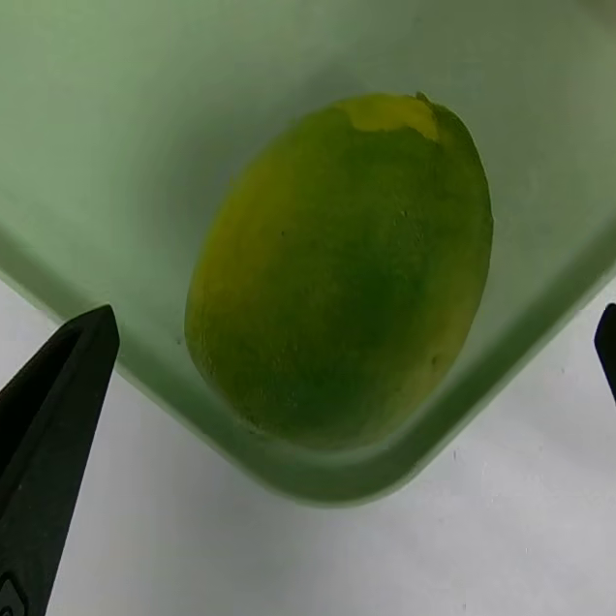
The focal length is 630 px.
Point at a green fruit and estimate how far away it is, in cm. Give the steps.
Position in the image: (345, 271)
Opposite edges: (275, 436), (415, 96)
Apparent span = sqrt((415 - 275)^2 + (436 - 96)^2) = 368 px
Physical span ≈ 7.6 cm
Depth = focal length * physical span / apparent span = 630 * 7.6 / 368 = 13.0 cm
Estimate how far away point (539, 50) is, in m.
0.168
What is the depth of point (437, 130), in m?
0.124
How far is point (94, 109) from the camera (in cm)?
17.9
